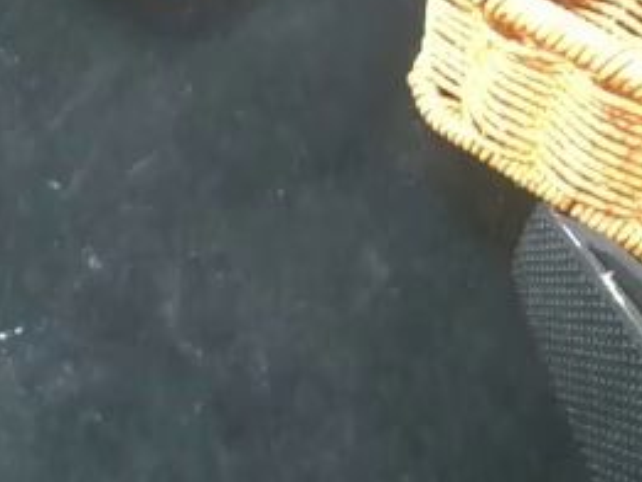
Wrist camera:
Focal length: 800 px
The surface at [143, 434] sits 229 mm from the camera.
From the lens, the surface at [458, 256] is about 250 mm away.
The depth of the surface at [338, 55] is 286 mm.
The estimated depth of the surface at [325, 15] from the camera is 294 mm.
